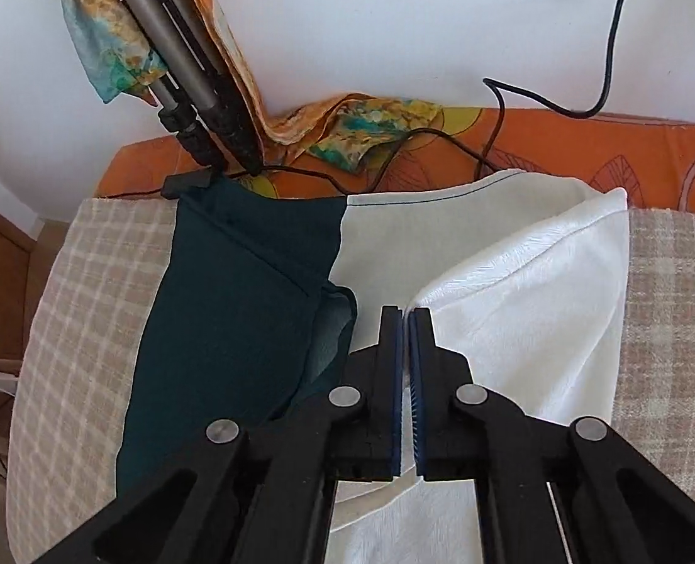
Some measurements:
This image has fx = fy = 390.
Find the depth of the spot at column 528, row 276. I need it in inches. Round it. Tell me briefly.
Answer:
Depth: 6 inches.
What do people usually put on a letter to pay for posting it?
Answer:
A postage stamp
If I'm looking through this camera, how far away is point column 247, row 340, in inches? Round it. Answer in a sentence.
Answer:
Its depth is about 9 inches.
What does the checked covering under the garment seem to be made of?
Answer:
It seems to be made of woven fabric.
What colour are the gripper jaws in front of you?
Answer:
Black
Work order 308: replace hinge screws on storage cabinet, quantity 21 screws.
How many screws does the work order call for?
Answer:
21 screws
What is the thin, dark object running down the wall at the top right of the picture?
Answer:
A cable
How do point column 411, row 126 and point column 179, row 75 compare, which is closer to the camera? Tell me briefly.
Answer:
Going with point column 179, row 75.
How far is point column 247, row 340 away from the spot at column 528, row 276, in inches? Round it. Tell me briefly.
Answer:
Just about 6 inches.
